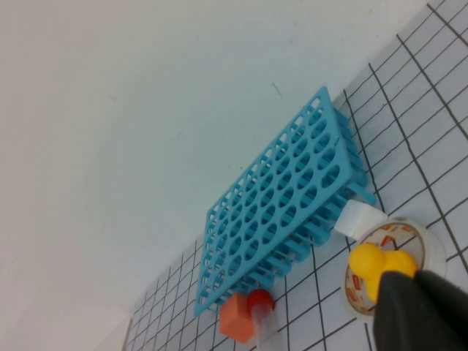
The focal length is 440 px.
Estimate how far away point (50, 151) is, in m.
0.695
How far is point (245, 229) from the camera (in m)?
0.515
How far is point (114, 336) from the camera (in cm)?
88.1
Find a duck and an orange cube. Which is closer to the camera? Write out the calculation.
Duck: at (369, 262), depth ≈ 33.6 cm
Orange cube: at (236, 325), depth ≈ 46.5 cm
Compare the depths: 33.6 < 46.5
Answer: duck
